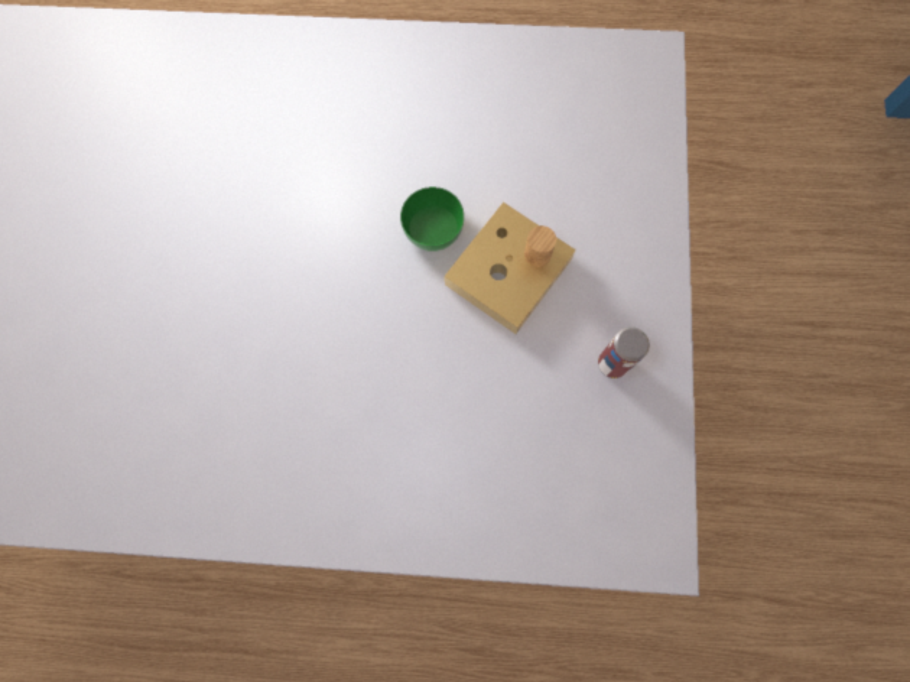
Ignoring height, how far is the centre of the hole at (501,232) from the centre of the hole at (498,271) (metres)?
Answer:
0.07 m
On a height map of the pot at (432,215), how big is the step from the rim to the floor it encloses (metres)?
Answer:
0.05 m
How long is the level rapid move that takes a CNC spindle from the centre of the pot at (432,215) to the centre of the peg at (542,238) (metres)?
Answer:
0.19 m
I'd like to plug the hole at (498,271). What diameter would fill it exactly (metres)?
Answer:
0.03 m
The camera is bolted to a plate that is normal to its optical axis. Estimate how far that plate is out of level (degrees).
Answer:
15°
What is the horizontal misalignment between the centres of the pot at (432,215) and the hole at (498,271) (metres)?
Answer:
0.15 m
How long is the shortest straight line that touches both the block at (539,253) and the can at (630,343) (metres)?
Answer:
0.13 m
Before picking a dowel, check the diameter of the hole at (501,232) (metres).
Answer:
0.02 m
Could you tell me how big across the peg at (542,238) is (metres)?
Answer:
0.05 m
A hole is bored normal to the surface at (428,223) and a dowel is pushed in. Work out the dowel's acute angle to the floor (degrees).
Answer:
90°
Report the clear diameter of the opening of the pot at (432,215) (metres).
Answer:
0.11 m
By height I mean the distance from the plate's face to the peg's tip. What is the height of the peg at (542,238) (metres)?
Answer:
0.06 m
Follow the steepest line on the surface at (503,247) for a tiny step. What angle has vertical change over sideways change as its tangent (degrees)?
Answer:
1°
